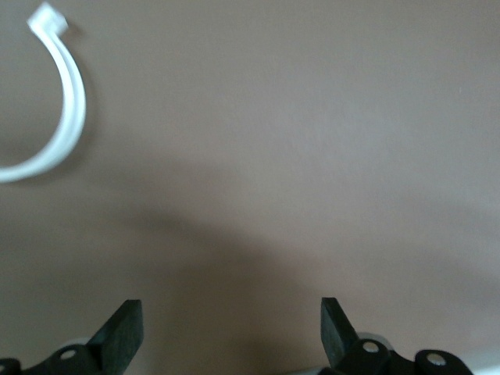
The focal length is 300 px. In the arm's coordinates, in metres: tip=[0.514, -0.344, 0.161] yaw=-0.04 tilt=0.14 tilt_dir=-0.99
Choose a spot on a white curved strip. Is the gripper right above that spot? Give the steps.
White curved strip: pixel (66, 117)
Spot straight below the gripper: (230, 217)
Offset right in the picture ≈ -0.152 m
Offset up in the picture ≈ 0.108 m
Picture right, in the arm's axes = (cos(yaw), sin(yaw)) = (cos(-0.04), sin(-0.04)) = (0.999, -0.040)
Picture up, in the arm's axes = (-sin(yaw), cos(yaw)) = (0.040, 0.999)
Move = offset right × picture right + offset up × picture up = -0.152 × (0.999, -0.040) + 0.108 × (0.040, 0.999) = (-0.148, 0.114) m
Target = tip + move = (0.514, -0.344) + (-0.148, 0.114) = (0.366, -0.230) m
Distance to move = √((-0.148)² + 0.114²) = 0.187 m
Lined up (within 0.02 m)? 0.187 ≥ 0.02, so no
